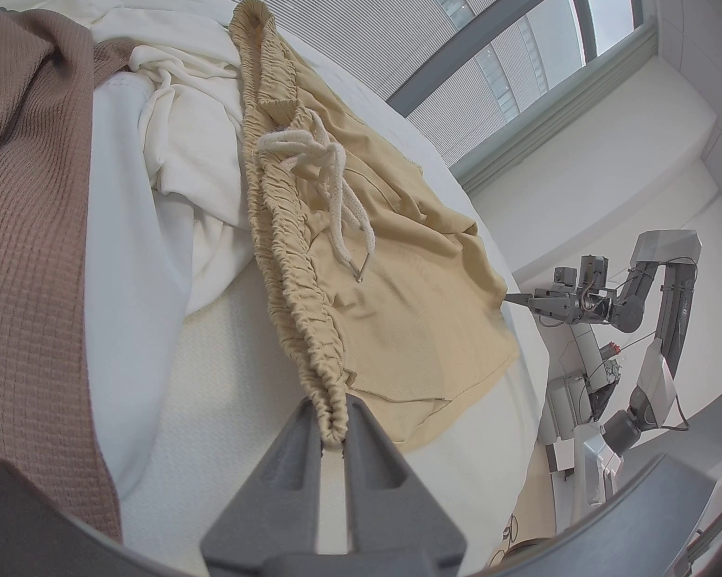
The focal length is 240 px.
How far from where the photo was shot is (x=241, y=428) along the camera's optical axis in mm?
80

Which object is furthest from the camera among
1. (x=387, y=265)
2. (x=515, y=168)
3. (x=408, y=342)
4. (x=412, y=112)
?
(x=515, y=168)

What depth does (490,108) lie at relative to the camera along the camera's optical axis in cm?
131.0

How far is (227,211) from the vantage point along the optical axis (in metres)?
0.097

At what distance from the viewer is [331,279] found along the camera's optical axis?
141 millimetres

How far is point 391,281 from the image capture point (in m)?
0.201

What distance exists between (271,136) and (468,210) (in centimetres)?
92.6

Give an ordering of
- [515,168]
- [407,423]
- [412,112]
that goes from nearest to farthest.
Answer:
1. [407,423]
2. [412,112]
3. [515,168]

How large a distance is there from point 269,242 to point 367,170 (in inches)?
5.04

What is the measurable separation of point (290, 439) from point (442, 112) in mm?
1768

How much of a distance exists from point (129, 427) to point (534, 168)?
7.822 ft

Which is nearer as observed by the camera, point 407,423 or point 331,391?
point 331,391

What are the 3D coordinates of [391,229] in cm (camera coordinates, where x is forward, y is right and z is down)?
(21.8, 2.9, -5.4)

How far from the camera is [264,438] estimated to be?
0.278 ft

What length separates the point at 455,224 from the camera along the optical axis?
0.323 metres

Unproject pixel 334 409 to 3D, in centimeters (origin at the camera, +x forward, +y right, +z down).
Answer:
(7.4, -0.8, 4.0)

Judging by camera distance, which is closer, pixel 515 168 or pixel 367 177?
pixel 367 177

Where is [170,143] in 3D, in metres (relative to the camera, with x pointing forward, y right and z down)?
(0.073, -0.081, -0.063)

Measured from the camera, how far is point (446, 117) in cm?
131.8

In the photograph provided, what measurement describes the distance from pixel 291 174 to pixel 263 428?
126 millimetres

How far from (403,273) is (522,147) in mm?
2086

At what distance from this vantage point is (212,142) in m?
0.091

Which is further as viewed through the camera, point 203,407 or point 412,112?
point 412,112
